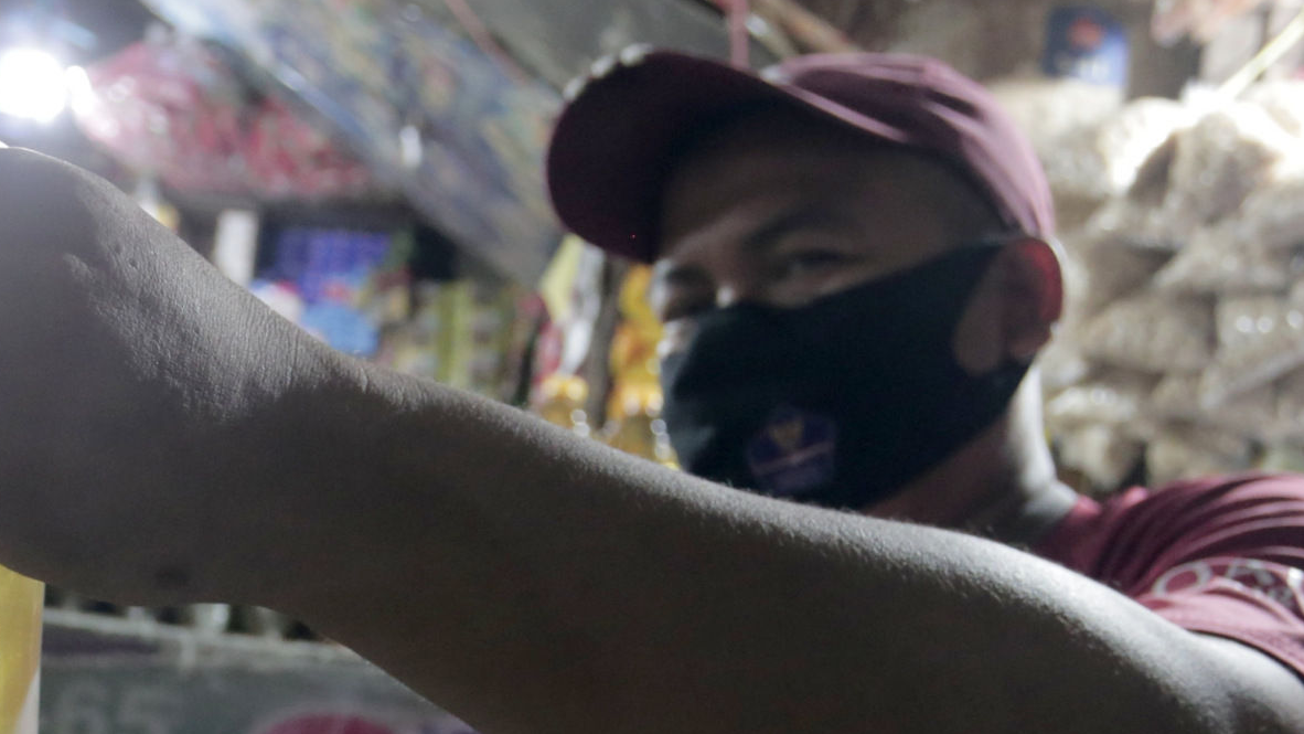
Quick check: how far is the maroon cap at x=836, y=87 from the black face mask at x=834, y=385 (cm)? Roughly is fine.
14cm
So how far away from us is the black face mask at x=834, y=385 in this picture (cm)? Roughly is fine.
It's roughly 89cm from the lens.
